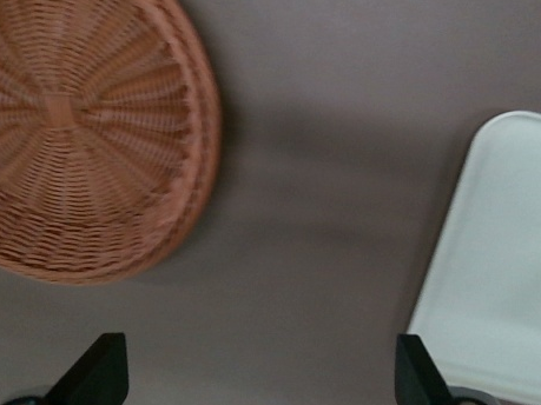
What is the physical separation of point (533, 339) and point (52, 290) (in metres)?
0.476

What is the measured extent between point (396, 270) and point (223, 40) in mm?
251

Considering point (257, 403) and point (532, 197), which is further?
point (257, 403)

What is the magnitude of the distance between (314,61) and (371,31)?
0.167 ft

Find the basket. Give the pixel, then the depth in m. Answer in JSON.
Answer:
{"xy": [60, 94], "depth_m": 0.398}

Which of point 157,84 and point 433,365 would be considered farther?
point 157,84

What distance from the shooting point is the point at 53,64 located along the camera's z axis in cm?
39.0

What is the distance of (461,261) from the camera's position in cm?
39.9

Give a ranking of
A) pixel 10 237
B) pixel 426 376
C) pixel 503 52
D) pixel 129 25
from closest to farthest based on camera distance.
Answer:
pixel 426 376 < pixel 503 52 < pixel 129 25 < pixel 10 237

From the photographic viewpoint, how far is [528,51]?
33.6 centimetres

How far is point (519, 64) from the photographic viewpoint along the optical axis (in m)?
0.340

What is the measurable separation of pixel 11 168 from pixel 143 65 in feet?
0.538

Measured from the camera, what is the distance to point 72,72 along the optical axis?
15.34 inches

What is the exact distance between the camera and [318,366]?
464 mm

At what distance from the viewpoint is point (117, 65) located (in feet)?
1.248

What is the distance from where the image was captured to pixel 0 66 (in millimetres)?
399

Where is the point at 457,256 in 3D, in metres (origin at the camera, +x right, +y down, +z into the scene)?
(0.167, 0.048, 0.398)

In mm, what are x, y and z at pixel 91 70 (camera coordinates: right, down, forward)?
(-148, -110, 386)
